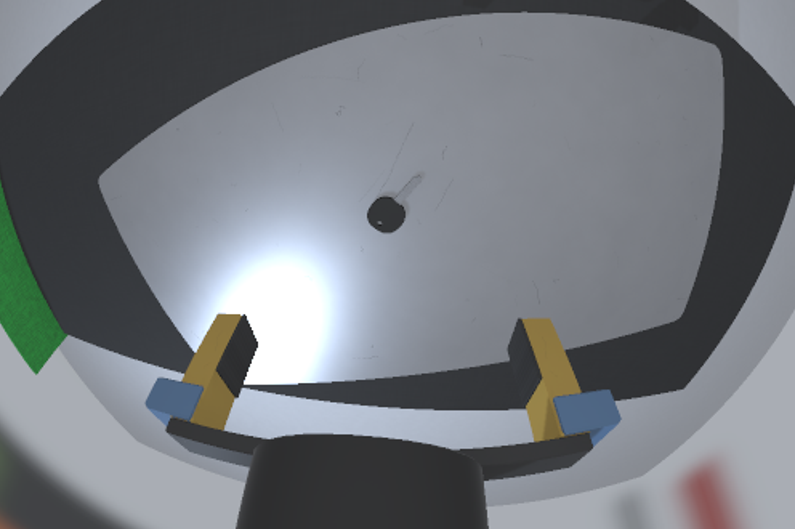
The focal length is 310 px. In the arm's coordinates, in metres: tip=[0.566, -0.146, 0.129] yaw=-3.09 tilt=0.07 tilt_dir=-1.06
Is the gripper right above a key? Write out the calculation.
Key: pixel (391, 209)
Spot straight below the gripper: (396, 213)
Gap right in the image ~ -0.003 m
Gap up in the image ~ 0.004 m
Image right, in the arm's axes = (cos(yaw), sin(yaw)) = (cos(-3.09), sin(-3.09)) = (-0.999, -0.052)
Image up, in the arm's axes = (-sin(yaw), cos(yaw)) = (0.052, -0.999)
Move = gap right * image right + gap up * image up = -0.003 * (-0.999, -0.052) + 0.004 * (0.052, -0.999) = (0.003, -0.004) m
Goal = tip + move = (0.566, -0.146) + (0.003, -0.004) = (0.569, -0.150) m
Distance to move = sqrt(0.003**2 + (-0.004)**2) = 0.005 m
Lined up (within 0.02 m)? 0.005 < 0.02, so yes
